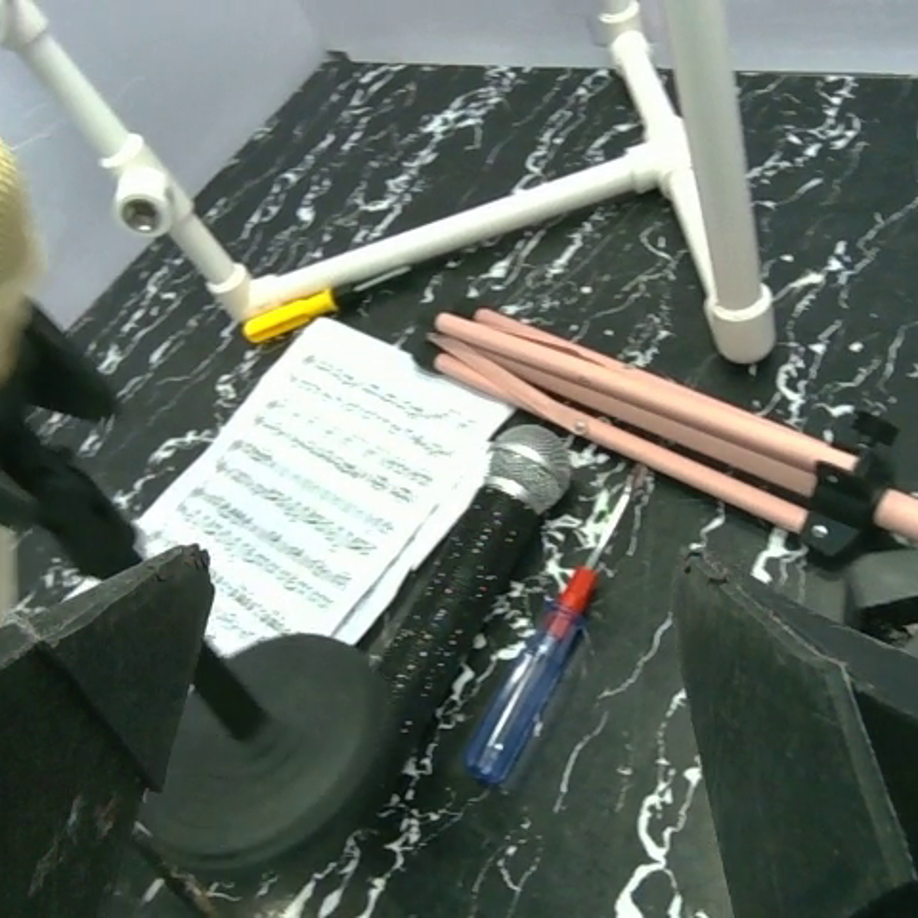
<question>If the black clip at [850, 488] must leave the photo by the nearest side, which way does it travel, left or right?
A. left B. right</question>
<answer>B</answer>
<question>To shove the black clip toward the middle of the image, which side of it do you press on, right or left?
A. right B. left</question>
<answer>A</answer>
